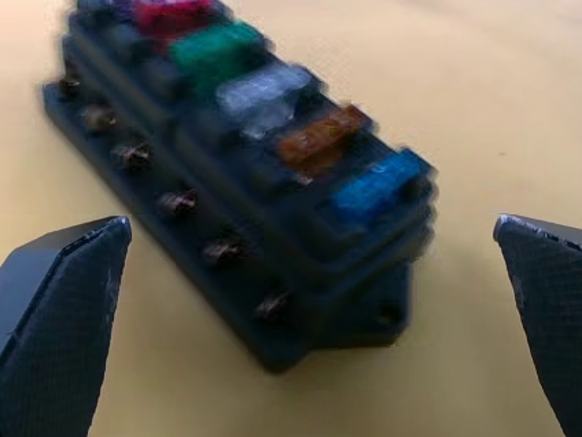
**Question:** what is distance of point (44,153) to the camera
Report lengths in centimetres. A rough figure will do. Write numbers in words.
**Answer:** fourteen centimetres

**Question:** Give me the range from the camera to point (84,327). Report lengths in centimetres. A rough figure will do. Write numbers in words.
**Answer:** eight centimetres

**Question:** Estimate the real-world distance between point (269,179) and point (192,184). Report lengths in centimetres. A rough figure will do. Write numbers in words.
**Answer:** two centimetres

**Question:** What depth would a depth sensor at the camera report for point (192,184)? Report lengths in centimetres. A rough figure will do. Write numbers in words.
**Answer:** eleven centimetres

